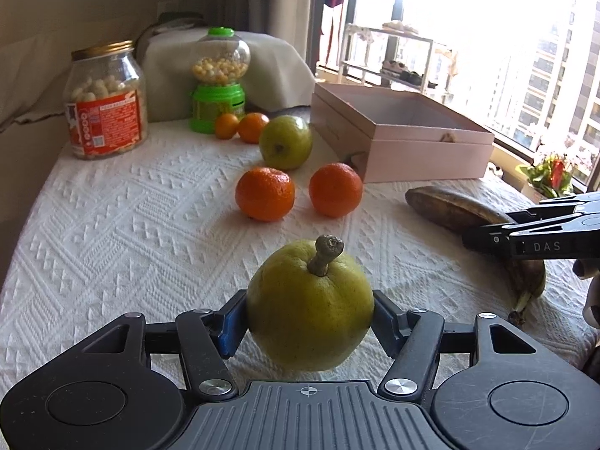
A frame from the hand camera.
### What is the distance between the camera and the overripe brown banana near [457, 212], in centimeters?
Depth: 26.8 centimeters.

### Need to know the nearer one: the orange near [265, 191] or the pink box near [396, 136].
The orange is closer to the camera.

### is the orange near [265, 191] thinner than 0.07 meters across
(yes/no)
yes

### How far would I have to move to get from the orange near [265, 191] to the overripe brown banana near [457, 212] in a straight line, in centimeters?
Close to 17.3 centimeters.

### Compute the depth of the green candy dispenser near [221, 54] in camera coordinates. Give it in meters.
Its depth is about 0.376 meters.

